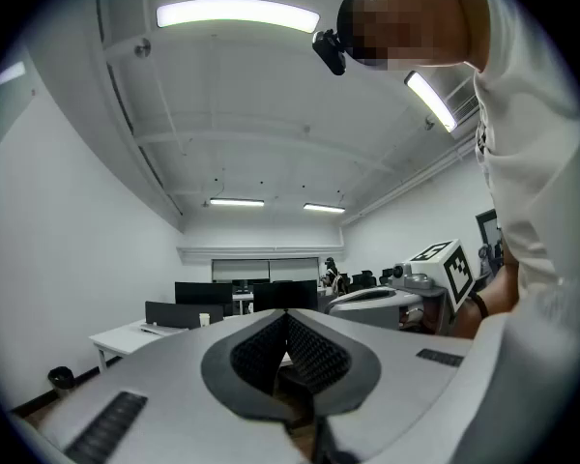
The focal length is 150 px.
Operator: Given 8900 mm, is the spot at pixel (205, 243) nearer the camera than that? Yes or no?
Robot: yes
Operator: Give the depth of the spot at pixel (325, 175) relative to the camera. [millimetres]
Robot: about 3446 mm
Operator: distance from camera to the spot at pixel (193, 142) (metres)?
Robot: about 2.14 m
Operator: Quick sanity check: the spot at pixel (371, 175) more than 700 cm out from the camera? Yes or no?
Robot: no
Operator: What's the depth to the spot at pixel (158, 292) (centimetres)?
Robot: about 232 cm
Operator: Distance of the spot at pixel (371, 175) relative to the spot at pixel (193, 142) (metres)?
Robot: about 4.10 m
